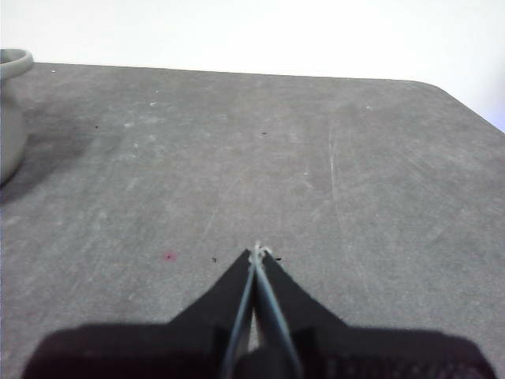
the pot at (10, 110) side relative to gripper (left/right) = Left.
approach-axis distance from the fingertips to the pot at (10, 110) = 23 centimeters.
